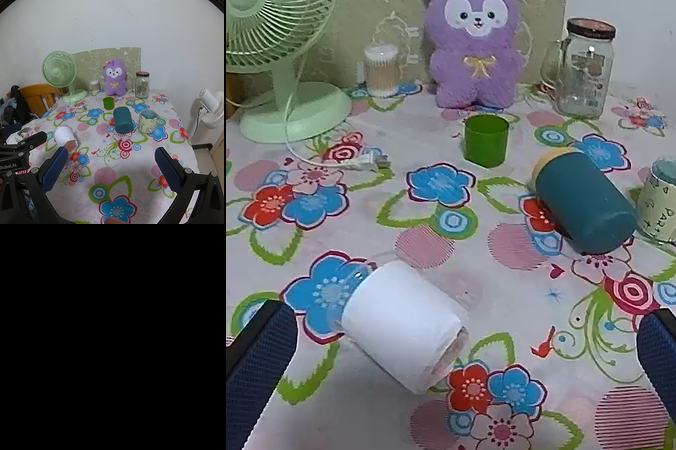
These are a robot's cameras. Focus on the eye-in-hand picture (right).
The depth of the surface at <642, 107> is 0.619m.
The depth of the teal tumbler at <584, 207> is 0.349m.
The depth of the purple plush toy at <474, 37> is 0.526m.
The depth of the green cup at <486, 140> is 0.449m.
